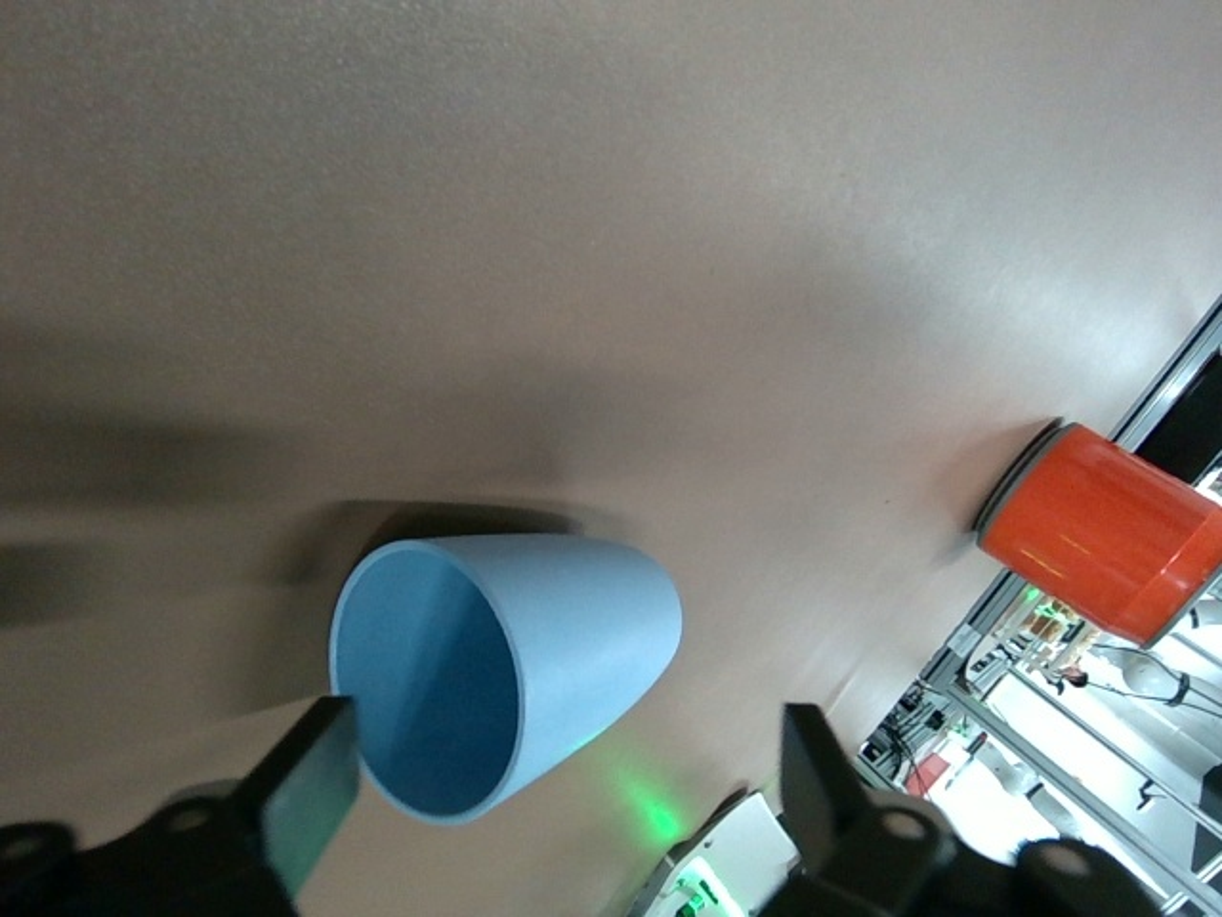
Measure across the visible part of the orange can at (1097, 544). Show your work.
Real span ≈ 17.2 cm
Endpoints: (1061, 600), (1150, 464)
Span in the image = √((1150 − 1061)² + (600 − 464)²) = 163 px
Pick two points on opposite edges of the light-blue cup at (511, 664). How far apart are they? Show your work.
Real span ≈ 7.5 cm
Endpoints: (430, 541), (570, 753)
Span in the image = √((570 − 430)² + (753 − 541)²) = 254 px
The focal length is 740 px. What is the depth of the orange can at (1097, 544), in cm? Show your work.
Distance = focal length × real span / span in the image = 740 × 17.2 / 163 = 78.1 cm
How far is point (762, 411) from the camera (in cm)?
33.9
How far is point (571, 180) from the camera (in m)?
0.191
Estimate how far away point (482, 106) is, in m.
0.163
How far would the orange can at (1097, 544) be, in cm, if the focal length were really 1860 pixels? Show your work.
Distance = focal length × real span / span in the image = 1860 × 17.2 / 163 = 196.3 cm
